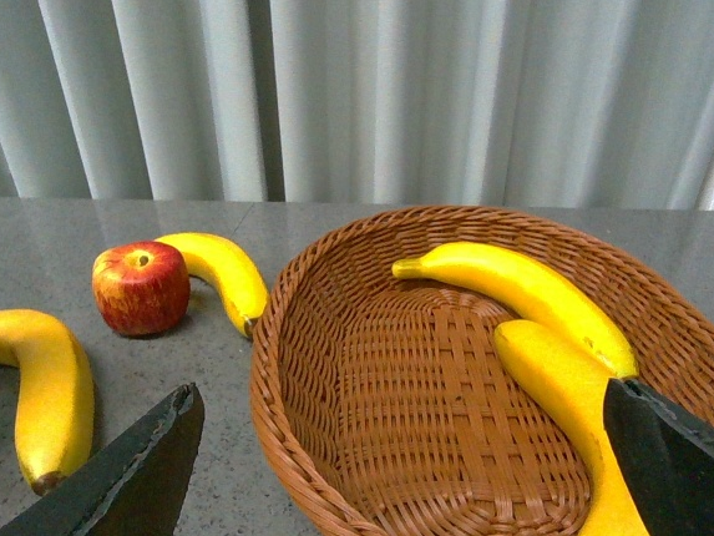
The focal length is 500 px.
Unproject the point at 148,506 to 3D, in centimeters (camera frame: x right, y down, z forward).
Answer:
(-3.3, 3.8, 7.6)

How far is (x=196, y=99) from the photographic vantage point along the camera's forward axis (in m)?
0.63

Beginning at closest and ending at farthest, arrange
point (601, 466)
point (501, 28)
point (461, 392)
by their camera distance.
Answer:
point (601, 466)
point (461, 392)
point (501, 28)

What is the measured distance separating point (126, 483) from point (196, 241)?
0.39 meters

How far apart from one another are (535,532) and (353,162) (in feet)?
1.65

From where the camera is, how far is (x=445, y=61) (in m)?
0.59

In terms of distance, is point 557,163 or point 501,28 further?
point 557,163

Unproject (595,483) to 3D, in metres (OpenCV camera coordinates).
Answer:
(0.115, 0.104, 0.238)

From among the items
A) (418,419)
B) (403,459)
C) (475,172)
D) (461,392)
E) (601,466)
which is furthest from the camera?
(475,172)

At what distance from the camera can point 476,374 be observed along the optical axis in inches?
12.95

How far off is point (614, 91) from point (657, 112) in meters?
0.07

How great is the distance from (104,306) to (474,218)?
30.1cm

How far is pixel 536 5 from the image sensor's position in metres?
0.55

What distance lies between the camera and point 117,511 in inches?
2.64

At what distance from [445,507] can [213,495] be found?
0.12 meters

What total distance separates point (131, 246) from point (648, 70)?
59.1 cm

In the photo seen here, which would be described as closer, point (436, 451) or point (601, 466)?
point (601, 466)

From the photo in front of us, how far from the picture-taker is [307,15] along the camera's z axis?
549 millimetres

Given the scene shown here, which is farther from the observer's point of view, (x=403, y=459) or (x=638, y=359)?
(x=638, y=359)

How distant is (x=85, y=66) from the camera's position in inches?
22.84

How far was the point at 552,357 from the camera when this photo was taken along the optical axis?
29.3 centimetres

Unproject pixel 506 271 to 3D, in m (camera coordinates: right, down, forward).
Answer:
(0.114, 0.003, 0.381)

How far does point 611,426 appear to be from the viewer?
0.10m
